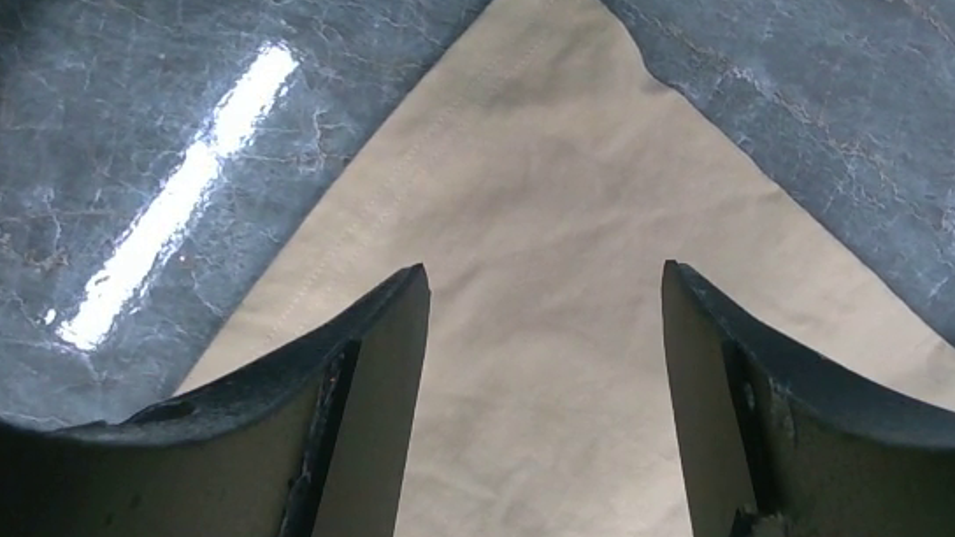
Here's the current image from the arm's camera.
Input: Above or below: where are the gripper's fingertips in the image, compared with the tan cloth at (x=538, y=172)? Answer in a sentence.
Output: The gripper's fingertips appear below the tan cloth at (x=538, y=172) in the image.
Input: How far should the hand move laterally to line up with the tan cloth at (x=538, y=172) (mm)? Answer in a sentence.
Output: The left/right displacement of the tan cloth relative to the tool tip is 3 millimeters left.
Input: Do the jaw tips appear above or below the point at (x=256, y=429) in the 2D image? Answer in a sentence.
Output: The jaw tips appear above the point at (x=256, y=429) in the 2D image.
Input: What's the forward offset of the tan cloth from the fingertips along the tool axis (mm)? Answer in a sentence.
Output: The remaining forward travel before the fingers are even with the tan cloth is 85 millimeters.
